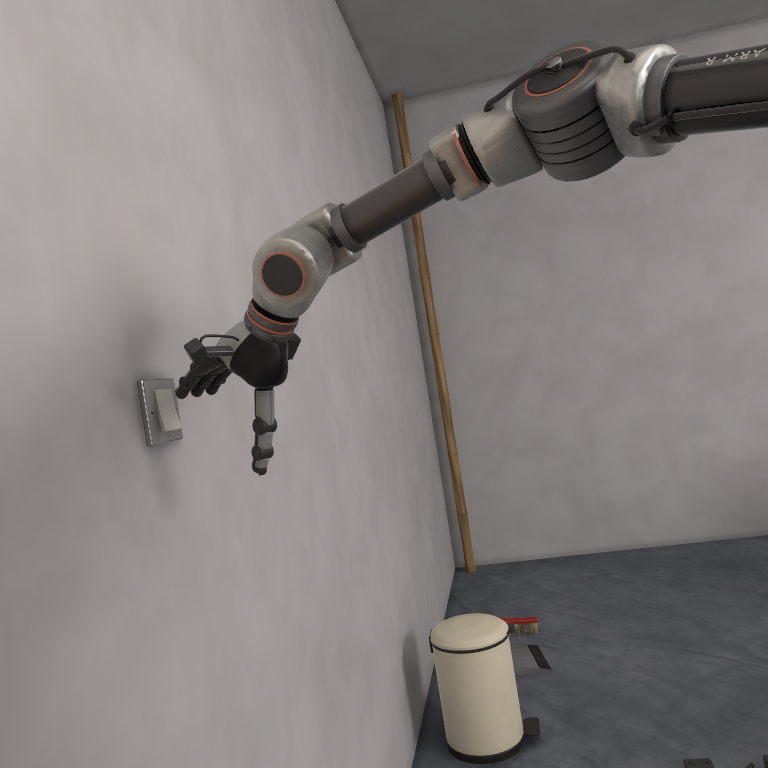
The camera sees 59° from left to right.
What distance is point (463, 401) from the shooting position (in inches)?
158.20

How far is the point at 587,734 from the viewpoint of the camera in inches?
82.72

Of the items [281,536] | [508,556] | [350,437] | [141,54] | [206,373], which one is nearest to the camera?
[206,373]

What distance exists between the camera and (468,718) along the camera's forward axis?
2.038 metres

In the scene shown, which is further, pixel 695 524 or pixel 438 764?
pixel 695 524

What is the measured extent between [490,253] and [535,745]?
265.7cm

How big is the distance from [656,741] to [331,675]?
116.3 centimetres

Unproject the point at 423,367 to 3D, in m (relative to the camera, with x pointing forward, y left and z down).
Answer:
(4.024, -0.235, -0.098)

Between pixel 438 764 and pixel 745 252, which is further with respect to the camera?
pixel 745 252

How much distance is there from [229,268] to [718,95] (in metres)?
0.880

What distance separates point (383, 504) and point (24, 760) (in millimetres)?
1704

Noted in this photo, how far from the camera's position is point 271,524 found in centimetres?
123.9

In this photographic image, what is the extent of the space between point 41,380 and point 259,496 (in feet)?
1.878

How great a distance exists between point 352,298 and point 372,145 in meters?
1.369

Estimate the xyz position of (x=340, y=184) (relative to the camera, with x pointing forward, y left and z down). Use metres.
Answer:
(2.372, 0.152, -0.698)

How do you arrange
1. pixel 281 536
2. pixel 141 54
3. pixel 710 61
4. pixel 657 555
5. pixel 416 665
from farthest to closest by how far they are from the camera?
pixel 657 555 → pixel 416 665 → pixel 281 536 → pixel 141 54 → pixel 710 61

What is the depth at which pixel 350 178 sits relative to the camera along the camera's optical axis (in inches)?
101.75

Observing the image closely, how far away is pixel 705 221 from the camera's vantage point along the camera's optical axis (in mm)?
3757

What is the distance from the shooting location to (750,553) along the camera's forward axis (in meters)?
3.505

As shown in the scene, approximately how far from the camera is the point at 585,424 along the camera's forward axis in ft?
12.809

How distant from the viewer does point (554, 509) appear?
3951 millimetres

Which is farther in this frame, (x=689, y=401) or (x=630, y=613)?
(x=689, y=401)

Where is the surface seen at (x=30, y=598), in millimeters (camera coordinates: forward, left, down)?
(623, 325, 197)
